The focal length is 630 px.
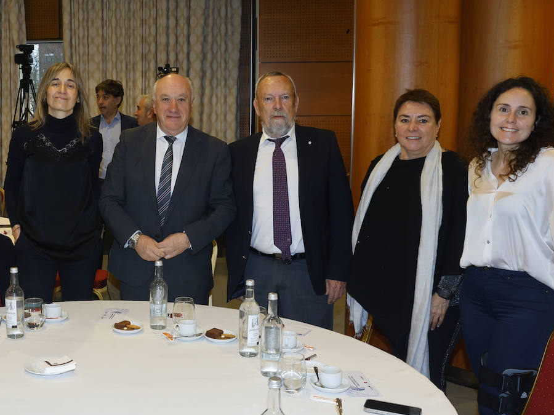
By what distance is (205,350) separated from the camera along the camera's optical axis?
2138mm

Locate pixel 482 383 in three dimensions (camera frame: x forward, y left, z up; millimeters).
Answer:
(2404, -757, -650)

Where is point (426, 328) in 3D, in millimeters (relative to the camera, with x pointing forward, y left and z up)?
(3016, -695, -562)

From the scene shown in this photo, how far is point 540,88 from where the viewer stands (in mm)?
2568

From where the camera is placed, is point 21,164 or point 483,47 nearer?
point 21,164

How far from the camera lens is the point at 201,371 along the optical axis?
1.93m

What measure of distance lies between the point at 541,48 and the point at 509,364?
2094 millimetres

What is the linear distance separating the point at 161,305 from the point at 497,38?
2.54 m

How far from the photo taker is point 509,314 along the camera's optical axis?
7.99ft

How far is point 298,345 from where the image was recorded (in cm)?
217

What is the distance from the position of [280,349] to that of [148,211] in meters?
1.31

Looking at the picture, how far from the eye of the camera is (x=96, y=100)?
8.53m

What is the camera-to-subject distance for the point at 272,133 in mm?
3181

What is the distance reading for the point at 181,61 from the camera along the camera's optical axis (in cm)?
843

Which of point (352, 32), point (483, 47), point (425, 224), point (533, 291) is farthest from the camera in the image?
point (352, 32)

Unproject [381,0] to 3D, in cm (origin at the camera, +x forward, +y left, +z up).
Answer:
(374, -60, 120)

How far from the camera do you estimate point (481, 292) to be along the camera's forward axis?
253 cm

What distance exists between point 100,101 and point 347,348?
4893mm

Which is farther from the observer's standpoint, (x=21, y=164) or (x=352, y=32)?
(x=352, y=32)

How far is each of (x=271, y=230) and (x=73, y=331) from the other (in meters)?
1.16

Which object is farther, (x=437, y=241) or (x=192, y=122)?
(x=192, y=122)

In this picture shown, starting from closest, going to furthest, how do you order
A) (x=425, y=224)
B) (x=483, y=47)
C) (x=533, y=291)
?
1. (x=533, y=291)
2. (x=425, y=224)
3. (x=483, y=47)

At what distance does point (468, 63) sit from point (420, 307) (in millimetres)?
1631
